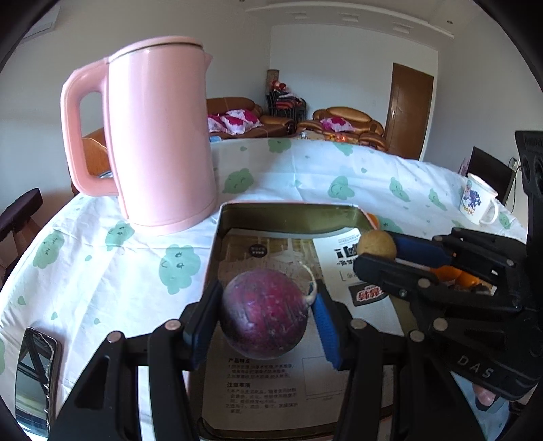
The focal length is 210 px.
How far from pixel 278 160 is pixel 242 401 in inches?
13.60

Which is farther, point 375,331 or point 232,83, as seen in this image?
point 232,83

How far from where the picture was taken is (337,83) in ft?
10.435

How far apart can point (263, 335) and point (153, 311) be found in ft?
0.382

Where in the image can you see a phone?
(36, 377)

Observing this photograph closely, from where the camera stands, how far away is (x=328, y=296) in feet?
0.319

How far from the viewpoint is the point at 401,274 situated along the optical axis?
0.302 ft

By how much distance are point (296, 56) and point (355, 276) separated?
481.5cm

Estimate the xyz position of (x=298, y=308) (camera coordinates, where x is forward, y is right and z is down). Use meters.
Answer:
(0.096, 0.016, 0.038)

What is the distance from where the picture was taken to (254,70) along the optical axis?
3167 millimetres

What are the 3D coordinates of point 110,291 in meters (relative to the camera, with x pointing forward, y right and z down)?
(0.158, -0.154, 0.060)

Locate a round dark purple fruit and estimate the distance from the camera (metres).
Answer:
(265,312), 0.090 metres

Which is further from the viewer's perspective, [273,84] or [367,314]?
[273,84]

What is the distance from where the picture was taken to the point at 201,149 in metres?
0.227

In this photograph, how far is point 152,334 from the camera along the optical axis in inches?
2.63

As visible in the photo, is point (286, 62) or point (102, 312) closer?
point (102, 312)

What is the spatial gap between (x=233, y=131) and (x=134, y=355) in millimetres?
2604

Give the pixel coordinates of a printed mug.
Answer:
(479, 204)

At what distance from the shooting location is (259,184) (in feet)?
1.094

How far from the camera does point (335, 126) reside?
296.5 cm

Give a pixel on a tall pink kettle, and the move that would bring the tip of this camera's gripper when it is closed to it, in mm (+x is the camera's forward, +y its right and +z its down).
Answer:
(160, 142), offset (52, -110, -128)

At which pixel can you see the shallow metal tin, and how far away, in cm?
(285, 212), 21.6 cm
